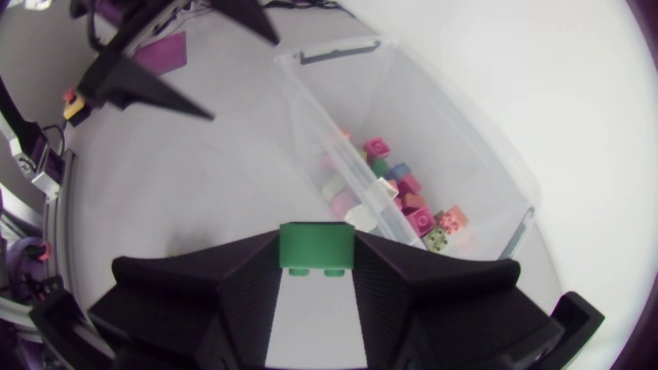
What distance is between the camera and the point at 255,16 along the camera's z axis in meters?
0.14

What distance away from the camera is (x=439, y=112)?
259mm

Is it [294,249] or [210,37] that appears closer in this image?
[294,249]

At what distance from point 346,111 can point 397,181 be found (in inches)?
5.06

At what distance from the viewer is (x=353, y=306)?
0.26 metres

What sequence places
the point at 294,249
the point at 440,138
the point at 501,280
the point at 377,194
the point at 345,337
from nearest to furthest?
the point at 501,280 → the point at 294,249 → the point at 377,194 → the point at 345,337 → the point at 440,138

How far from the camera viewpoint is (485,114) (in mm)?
431

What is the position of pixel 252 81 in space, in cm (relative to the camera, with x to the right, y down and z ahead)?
(-14.0, -19.1, 44.9)

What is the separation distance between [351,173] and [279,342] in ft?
0.75

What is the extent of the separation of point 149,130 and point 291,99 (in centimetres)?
34.9

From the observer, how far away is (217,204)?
0.31 m

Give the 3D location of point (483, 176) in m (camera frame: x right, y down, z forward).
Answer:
(0.199, 0.004, 0.234)

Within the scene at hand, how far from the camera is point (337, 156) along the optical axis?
168mm

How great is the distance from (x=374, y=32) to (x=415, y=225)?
0.64 meters

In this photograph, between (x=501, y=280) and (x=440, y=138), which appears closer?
(x=501, y=280)

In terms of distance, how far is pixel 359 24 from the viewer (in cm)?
66.3

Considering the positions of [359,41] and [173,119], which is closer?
[359,41]

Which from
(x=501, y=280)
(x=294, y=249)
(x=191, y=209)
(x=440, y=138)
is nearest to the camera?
(x=501, y=280)

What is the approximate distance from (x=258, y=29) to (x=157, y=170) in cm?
30.4

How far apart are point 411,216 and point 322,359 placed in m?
0.22

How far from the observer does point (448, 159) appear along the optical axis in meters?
0.27

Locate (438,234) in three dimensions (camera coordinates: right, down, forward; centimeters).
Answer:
(15.4, 8.0, 26.9)

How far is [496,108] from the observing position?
399mm
